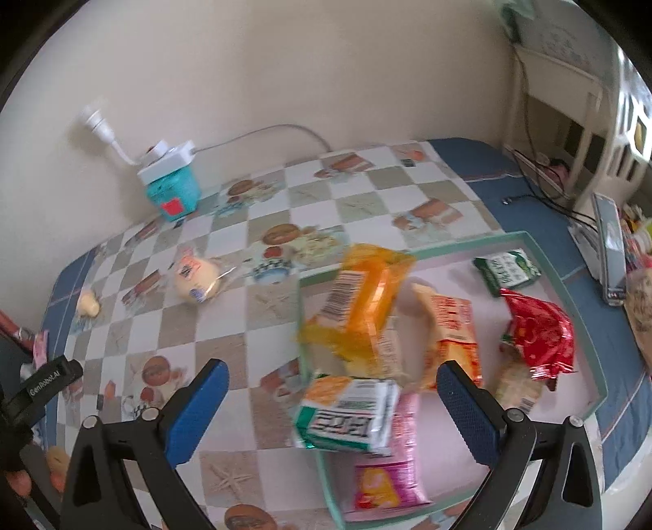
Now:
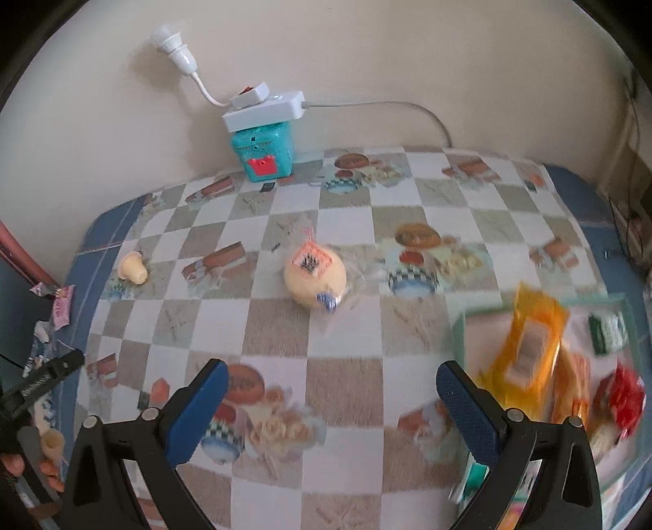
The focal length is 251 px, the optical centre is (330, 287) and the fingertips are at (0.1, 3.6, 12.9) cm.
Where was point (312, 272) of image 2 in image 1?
[187, 276]
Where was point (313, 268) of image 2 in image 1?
[187, 273]
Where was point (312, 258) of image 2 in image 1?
[187, 266]
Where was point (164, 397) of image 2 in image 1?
[112, 394]
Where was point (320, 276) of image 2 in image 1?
[192, 278]
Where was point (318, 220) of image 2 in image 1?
[208, 241]
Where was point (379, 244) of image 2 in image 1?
[250, 247]
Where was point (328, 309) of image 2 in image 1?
[201, 302]
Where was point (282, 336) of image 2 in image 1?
[181, 330]
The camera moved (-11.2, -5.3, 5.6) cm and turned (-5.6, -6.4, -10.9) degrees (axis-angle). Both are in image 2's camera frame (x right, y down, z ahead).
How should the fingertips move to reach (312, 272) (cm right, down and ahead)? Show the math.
Match in image 1: (187, 276)
Lens distortion: too large to triangulate
Estimated depth ≈ 21.0 cm
Right of the camera = (x - centre x) * depth / focal length = (312 - 330) * 21.0 / 251 = -1.5 cm
Down from the camera = (y - centre y) * depth / focal length = (272 - 287) * 21.0 / 251 = -1.3 cm
Offset = (right, down, depth) - fingertips = (-1.5, -1.3, 21.0) - (0.1, 3.6, 12.9) = (-1.6, -4.9, 8.1) cm
Would the fingertips close on that exact spot? no
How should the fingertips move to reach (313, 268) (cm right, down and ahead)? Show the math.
Match in image 1: (187, 273)
Lens distortion: too large to triangulate
Estimated depth ≈ 21.2 cm
Right of the camera = (x - centre x) * depth / focal length = (313 - 330) * 21.2 / 251 = -1.4 cm
Down from the camera = (y - centre y) * depth / focal length = (268 - 287) * 21.2 / 251 = -1.6 cm
Offset = (right, down, depth) - fingertips = (-1.4, -1.6, 21.2) - (0.1, 3.6, 12.9) = (-1.5, -5.2, 8.3) cm
Would the fingertips close on that exact spot? no
